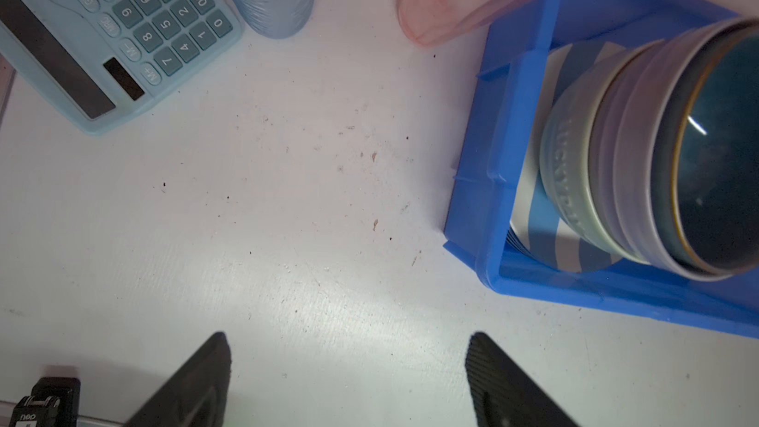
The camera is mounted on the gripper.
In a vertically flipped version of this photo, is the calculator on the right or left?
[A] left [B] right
A
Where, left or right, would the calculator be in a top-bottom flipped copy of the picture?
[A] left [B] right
A
